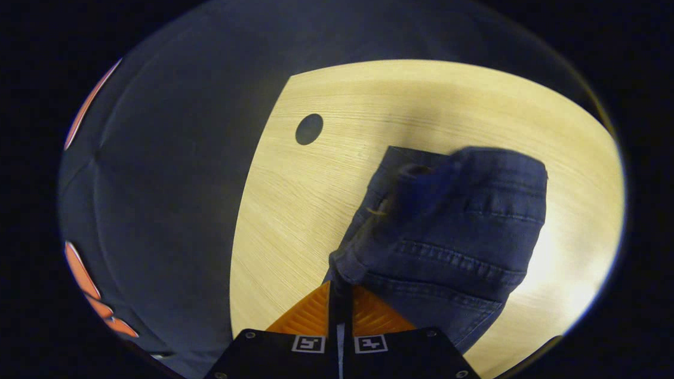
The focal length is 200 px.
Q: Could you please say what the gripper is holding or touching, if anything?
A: The gripper appears to be pinching or touching the edge of a dark blue denim garment.
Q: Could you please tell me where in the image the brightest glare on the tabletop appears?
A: On the right side
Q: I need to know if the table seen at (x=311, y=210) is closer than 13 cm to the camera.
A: no
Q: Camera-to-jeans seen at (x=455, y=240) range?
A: about 13.3 cm
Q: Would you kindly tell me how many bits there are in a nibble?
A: Four bits
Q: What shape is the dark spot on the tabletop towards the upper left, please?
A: Round
